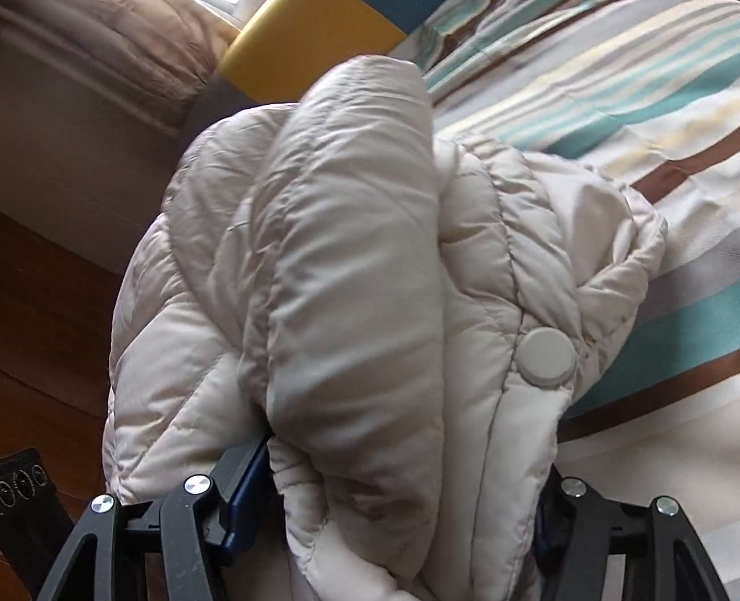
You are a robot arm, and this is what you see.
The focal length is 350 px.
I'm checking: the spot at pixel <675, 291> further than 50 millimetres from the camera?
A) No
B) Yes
B)
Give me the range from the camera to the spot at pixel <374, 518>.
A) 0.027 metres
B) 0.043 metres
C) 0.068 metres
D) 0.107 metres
C)
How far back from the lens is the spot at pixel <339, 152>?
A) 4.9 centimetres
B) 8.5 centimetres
B)
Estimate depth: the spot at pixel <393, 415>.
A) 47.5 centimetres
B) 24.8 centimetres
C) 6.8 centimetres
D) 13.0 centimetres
C)
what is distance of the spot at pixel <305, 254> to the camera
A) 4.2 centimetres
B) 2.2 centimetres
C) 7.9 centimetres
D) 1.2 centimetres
C)
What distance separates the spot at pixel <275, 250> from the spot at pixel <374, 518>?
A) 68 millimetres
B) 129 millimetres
A)
